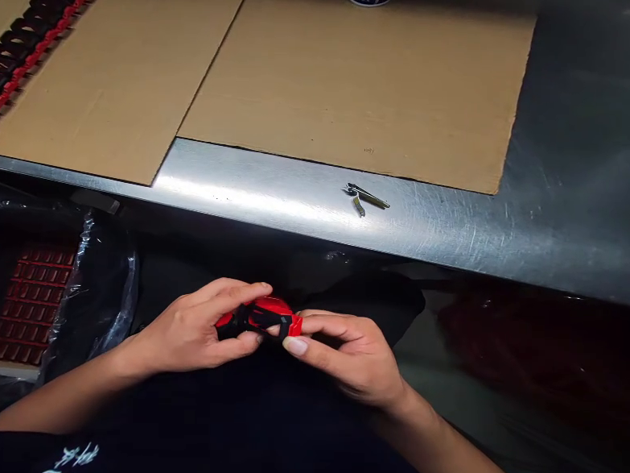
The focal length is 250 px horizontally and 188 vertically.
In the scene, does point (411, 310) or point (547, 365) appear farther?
point (547, 365)

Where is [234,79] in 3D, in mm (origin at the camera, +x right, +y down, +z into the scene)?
(-110, -287, 344)

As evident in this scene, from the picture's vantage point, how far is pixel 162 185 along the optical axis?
287mm

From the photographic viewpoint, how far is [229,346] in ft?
0.66

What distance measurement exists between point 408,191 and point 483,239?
0.11 meters

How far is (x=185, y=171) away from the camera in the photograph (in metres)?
0.30

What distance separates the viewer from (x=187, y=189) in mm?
294

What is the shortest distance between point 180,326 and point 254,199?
8.29 inches

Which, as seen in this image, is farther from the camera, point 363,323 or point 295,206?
point 295,206

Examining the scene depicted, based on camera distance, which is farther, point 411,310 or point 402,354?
point 402,354

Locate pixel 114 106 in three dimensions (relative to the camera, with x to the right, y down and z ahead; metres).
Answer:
(-0.264, -0.239, 0.286)

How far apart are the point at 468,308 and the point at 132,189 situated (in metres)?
1.27

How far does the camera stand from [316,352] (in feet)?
0.62

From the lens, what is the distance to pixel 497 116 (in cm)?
42.7

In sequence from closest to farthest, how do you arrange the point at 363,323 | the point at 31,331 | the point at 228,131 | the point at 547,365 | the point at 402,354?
the point at 363,323
the point at 228,131
the point at 31,331
the point at 547,365
the point at 402,354

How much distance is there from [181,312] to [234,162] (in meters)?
0.25

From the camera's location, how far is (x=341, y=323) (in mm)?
222

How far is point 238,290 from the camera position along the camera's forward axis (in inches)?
8.32

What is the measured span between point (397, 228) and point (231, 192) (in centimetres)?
20.8

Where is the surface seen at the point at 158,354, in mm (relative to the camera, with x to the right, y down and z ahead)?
(-127, 132, 179)

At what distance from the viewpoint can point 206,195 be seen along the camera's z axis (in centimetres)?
30.0

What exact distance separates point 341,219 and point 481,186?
6.94 inches

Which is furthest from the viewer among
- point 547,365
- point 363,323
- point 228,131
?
point 547,365
